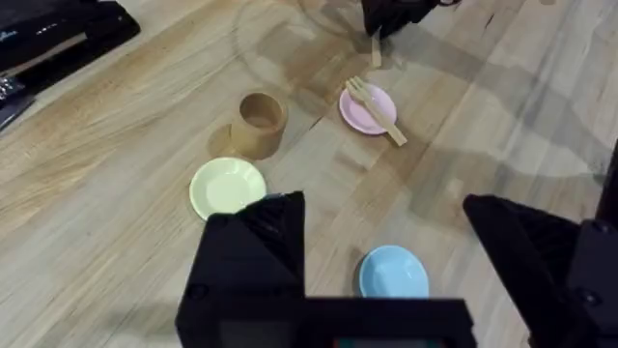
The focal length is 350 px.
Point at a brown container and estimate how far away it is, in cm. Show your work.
Pixel: (261, 120)
Endpoints: (247, 156), (270, 95)
Apparent size = √((270 - 247)² + (156 - 95)²) = 65 px
Actual size ≈ 7.2 cm
Distance from the camera = focal length · actual size / apparent size = 350 · 7.2 / 65 = 38.8 cm
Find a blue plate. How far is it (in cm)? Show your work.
Pixel: (393, 275)
Endpoints: (359, 271), (425, 271)
Apparent size = 425 - 359 = 66 px
Actual size ≈ 7.5 cm
Distance from the camera = focal length · actual size / apparent size = 350 · 7.5 / 66 = 39.8 cm
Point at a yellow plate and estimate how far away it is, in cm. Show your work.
Pixel: (228, 185)
Endpoints: (191, 202), (257, 169)
Apparent size = √((257 - 191)² + (202 - 169)²) = 74 px
Actual size ≈ 7.8 cm
Distance from the camera = focal length · actual size / apparent size = 350 · 7.8 / 74 = 36.9 cm
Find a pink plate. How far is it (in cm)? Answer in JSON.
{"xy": [357, 116], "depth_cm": 46.1}
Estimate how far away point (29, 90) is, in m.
0.374
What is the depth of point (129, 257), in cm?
33.7
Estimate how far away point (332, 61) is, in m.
0.498
